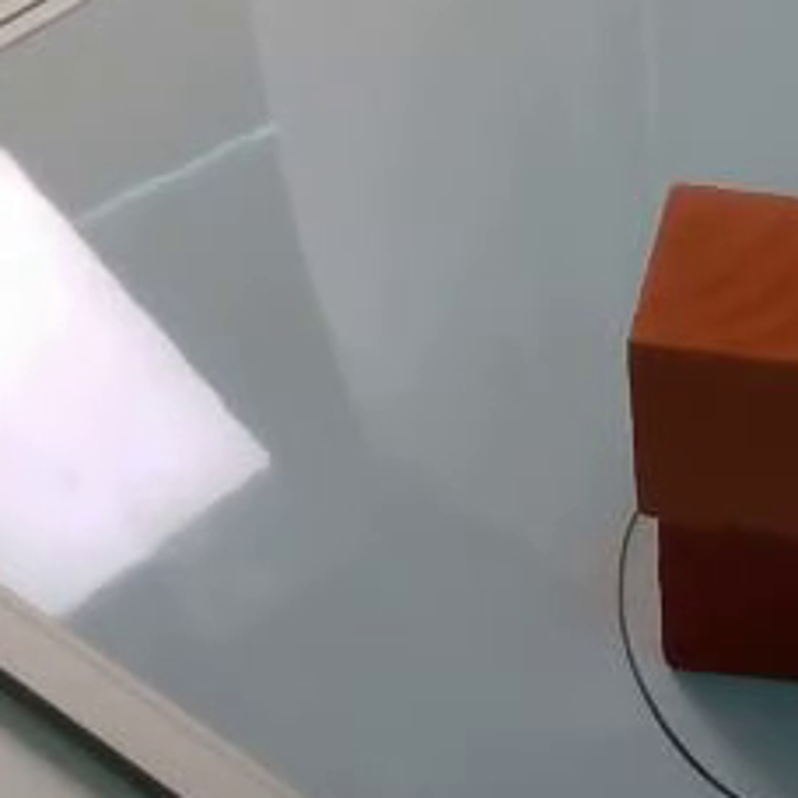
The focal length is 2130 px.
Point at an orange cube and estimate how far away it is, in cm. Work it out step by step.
Position in the image: (764, 330)
Edge pixels: (743, 525), (778, 198)
Apparent size = √((778 - 743)² + (525 - 198)²) = 329 px
Actual size ≈ 6.6 cm
Depth = focal length · actual size / apparent size = 2130 · 6.6 / 329 = 42.7 cm
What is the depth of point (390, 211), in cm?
59.7
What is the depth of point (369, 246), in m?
0.586
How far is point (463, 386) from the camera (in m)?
0.548
